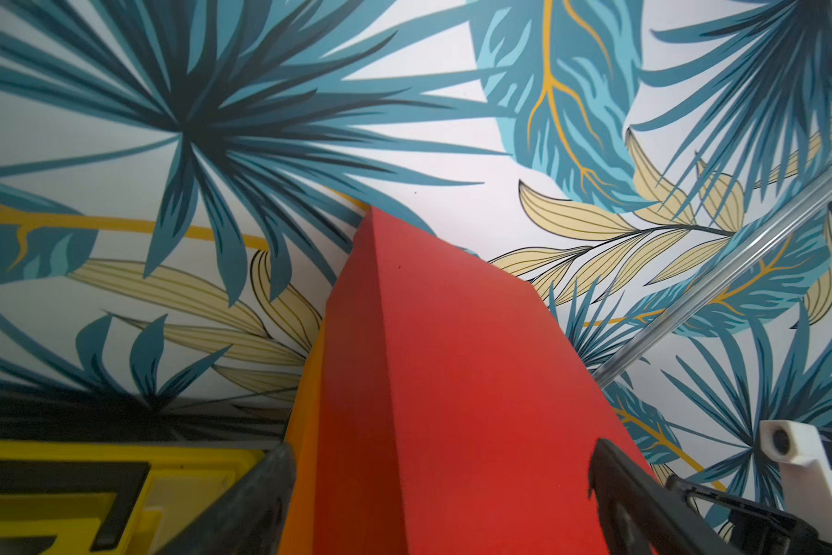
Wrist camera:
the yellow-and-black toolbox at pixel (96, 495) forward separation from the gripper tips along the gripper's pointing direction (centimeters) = 11.2
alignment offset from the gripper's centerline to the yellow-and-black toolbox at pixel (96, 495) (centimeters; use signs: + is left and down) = (+32.7, +21.8)
